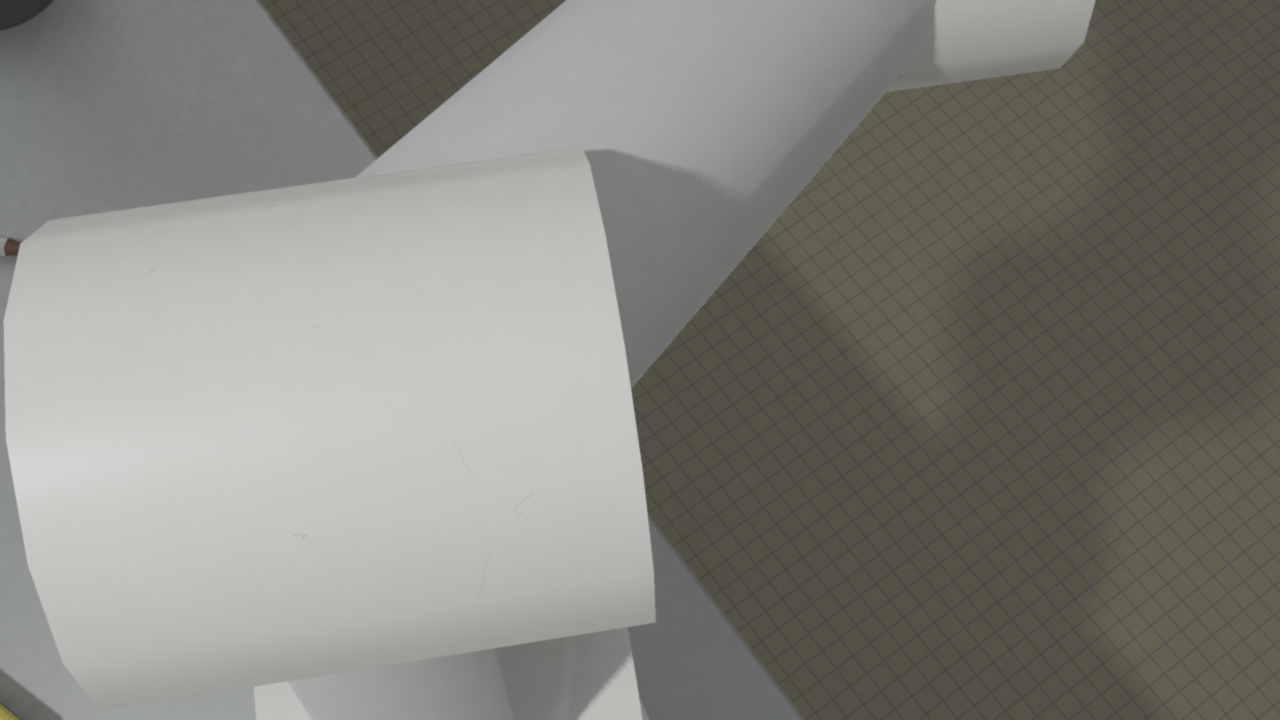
How far is the spot at pixel (x=634, y=586) from where the picture was taken? No need to be exact. Write numbers in words.
Answer:
Thirty-two centimetres.
distance the spot at pixel (x=634, y=586) and the spot at pixel (x=148, y=568)
No need to be exact. Write numbers in words.
Answer:
Nine centimetres.
The spot at pixel (x=350, y=249): less than 50 centimetres from camera?
Answer:
Yes.
What's the z-distance of the spot at pixel (x=72, y=417) from the camera? No need to be exact. Write numbers in words.
Answer:
Thirty centimetres.
Not the pixel distance, the real one: how far is the spot at pixel (x=436, y=458) from the spot at pixel (x=347, y=710)? No need to be exact. Write numbers in words.
Answer:
Thirteen centimetres.
Pick the farther one: the spot at pixel (x=436, y=458) or the spot at pixel (x=347, y=710).
Answer:
The spot at pixel (x=347, y=710).
Camera distance of the spot at pixel (x=148, y=568)? No need to be exact. Write numbers in words.
Answer:
Thirty centimetres.
What is the depth value of the spot at pixel (x=288, y=429)? No need to be exact. Write numbers in words.
Answer:
Thirty centimetres.
